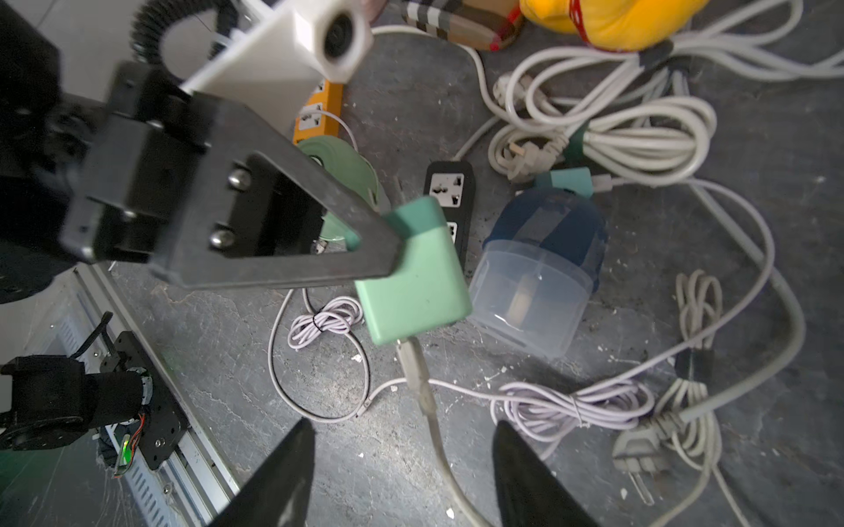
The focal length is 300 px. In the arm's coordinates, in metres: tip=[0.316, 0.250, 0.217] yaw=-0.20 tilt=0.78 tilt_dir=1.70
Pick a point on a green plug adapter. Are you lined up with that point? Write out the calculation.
Green plug adapter: pixel (417, 301)
Where the gripper would land if it went straight down: (472, 377)
Error right in the image ≈ 0.002 m
Error up in the image ≈ 0.040 m
Image right, in the arm's axes = (cos(yaw), sin(yaw)) = (cos(-0.20), sin(-0.20)) = (0.980, -0.199)
Image up, in the arm's axes = (-sin(yaw), cos(yaw)) = (0.199, 0.980)
Move = error right · image right + error up · image up = 0.002 · (0.980, -0.199) + 0.040 · (0.199, 0.980) = (0.010, 0.039) m
Goal = tip + move = (0.316, 0.250) + (0.010, 0.039) = (0.326, 0.289) m
Distance to move = √(0.010² + 0.039²) = 0.040 m
Lined up (within 0.02 m)? 0.040 ≥ 0.02, so no
